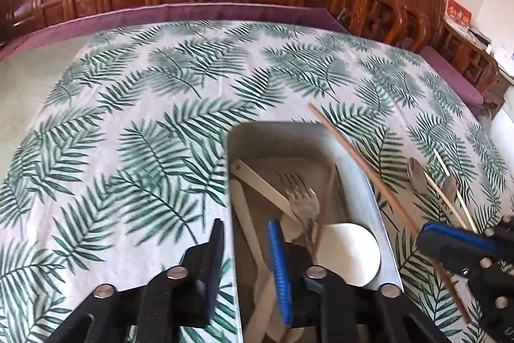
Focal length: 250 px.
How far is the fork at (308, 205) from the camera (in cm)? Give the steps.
Real size ≈ 2.5 cm
Opposite edges: (293, 212), (319, 202)
Apparent size = √((319 − 293)² + (212 − 202)²) = 28 px
Depth = focal length × real size ÷ apparent size = 250 × 2.5 ÷ 28 = 22.3 cm
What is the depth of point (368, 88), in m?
0.395
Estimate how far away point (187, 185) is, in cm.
23.7
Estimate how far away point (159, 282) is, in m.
0.073
